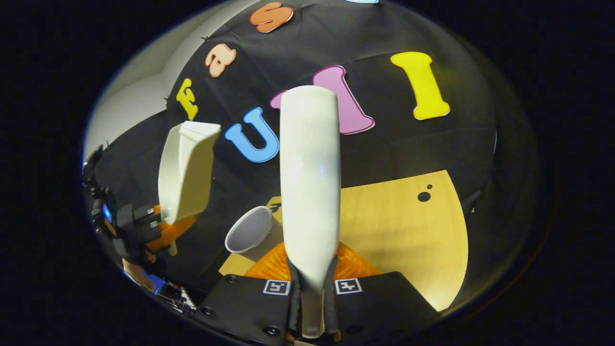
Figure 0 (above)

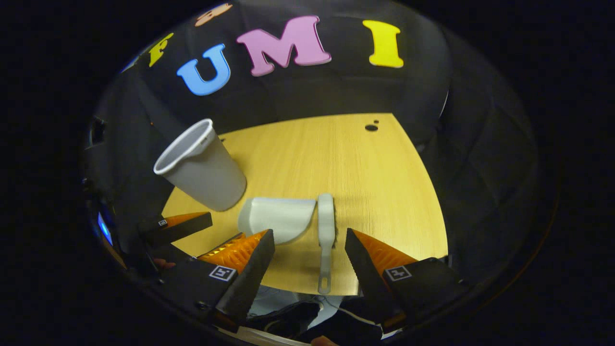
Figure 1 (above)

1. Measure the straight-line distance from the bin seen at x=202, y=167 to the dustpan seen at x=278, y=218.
Approximately 239mm.
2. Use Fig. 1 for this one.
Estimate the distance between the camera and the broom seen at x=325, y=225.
That's 313mm.
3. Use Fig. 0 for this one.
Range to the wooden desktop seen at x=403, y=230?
Around 424mm.
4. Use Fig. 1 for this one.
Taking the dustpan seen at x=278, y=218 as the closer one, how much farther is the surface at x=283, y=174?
The surface at x=283, y=174 is 104mm farther back.
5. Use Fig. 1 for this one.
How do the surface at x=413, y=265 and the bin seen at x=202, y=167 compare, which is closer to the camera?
It's the surface at x=413, y=265.
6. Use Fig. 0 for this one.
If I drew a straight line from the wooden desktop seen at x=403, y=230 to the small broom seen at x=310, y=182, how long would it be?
It's about 515mm.
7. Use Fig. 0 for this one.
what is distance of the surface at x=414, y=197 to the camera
It's roughly 511mm from the lens.
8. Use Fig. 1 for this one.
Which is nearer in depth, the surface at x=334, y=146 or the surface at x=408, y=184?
Closer: the surface at x=408, y=184
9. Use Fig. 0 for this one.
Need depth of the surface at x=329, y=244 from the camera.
Roughly 88mm from the viewpoint.
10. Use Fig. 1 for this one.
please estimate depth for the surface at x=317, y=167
About 479mm.
